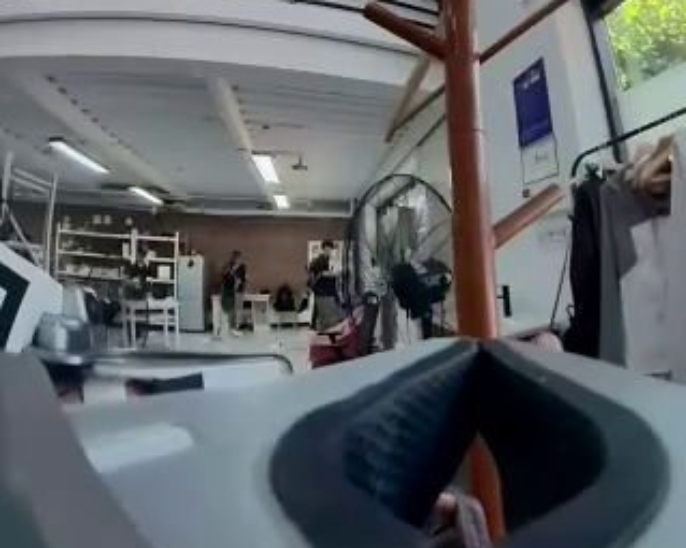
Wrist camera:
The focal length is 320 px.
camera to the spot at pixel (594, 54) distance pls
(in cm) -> Depth: 102.0cm.
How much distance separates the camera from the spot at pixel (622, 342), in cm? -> 71.6cm, roughly.
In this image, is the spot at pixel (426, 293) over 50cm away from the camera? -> Yes.
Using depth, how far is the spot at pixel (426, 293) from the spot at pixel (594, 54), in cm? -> Somewhere around 146.3cm.
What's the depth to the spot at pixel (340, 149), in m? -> Around 3.841m.
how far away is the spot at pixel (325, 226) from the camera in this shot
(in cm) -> Depth: 538.3cm.
